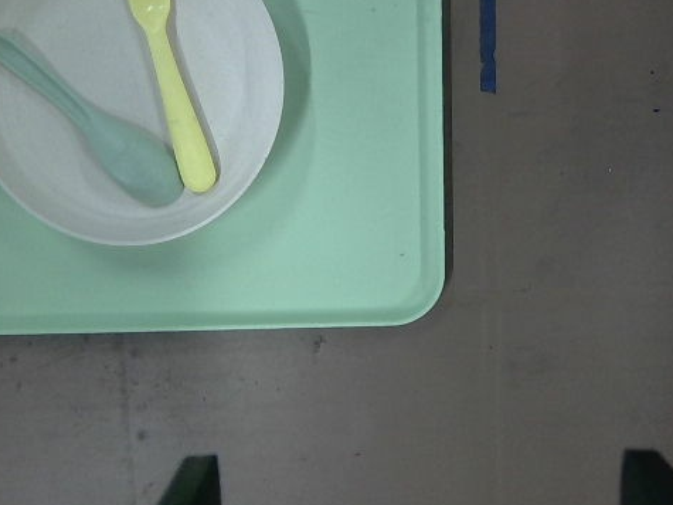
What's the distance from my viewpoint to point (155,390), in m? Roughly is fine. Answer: I'd say 0.46 m.
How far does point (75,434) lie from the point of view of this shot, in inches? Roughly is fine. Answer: Estimated at 18 in.
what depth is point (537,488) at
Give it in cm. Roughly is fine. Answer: That's 46 cm.
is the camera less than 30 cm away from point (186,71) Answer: no
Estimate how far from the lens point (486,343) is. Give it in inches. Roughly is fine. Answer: The depth is 17 in.
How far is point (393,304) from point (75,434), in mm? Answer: Around 237 mm.
